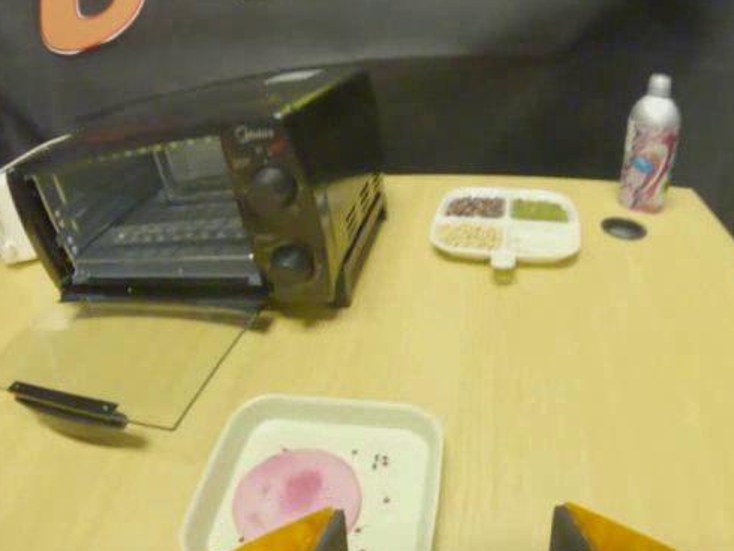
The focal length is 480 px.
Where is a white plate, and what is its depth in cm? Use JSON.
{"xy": [532, 241], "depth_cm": 46.3}
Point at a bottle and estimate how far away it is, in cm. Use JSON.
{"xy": [652, 119], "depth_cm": 45.4}
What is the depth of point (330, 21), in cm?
55.3
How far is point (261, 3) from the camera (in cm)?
52.6
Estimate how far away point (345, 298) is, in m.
0.408
